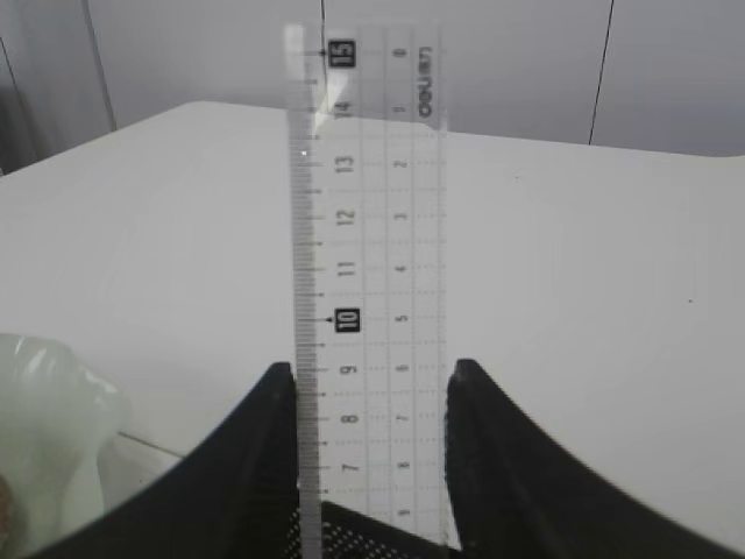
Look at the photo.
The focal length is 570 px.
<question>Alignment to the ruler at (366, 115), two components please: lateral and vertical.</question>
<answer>left: 0.0 cm and up: 5.3 cm</answer>
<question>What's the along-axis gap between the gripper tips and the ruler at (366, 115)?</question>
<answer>1.0 cm</answer>
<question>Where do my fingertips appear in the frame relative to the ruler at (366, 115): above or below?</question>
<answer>below</answer>
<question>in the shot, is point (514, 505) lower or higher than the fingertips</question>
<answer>lower</answer>
